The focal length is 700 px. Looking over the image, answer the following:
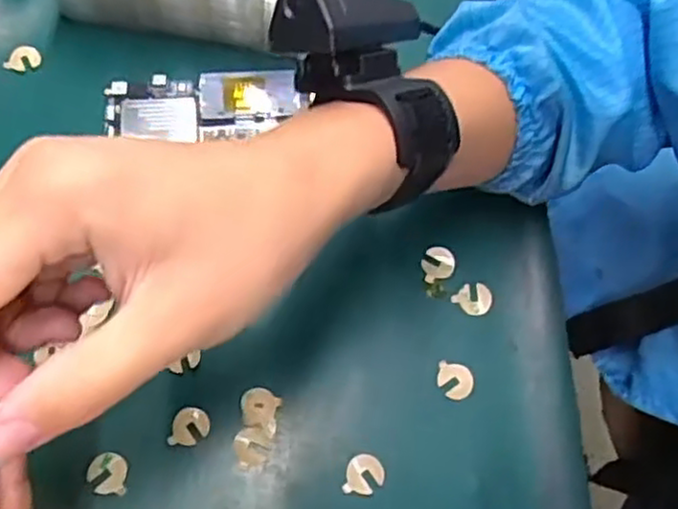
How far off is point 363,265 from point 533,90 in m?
0.128

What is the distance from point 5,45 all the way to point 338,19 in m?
0.251

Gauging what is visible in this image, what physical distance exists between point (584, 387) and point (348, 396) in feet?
1.306

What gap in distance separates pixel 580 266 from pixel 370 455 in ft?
0.990

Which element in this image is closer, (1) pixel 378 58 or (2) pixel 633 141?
(1) pixel 378 58

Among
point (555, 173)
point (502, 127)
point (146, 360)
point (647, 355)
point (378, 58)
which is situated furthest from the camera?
point (647, 355)

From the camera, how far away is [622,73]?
32.4 cm

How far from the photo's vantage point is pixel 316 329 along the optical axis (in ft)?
1.199

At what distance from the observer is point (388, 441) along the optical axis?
1.136 feet

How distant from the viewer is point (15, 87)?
40.9 centimetres

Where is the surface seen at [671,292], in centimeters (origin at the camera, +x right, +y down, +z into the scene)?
(23.5, 2.6, 49.8)

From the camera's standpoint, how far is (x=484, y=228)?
1.258ft

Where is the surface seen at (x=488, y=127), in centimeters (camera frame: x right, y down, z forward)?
(6.8, -5.8, 31.8)

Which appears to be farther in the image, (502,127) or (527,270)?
(527,270)

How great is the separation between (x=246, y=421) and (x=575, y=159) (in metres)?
0.204

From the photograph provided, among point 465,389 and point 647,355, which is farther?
point 647,355

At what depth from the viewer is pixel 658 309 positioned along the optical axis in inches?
19.96

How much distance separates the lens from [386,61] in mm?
292

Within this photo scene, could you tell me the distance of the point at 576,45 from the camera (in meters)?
0.325

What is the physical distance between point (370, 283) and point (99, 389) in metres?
0.188

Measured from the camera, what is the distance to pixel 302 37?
272mm

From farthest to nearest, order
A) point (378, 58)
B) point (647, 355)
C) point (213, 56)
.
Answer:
point (647, 355), point (213, 56), point (378, 58)

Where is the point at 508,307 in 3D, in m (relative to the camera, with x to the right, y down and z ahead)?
(0.090, 0.027, 0.372)
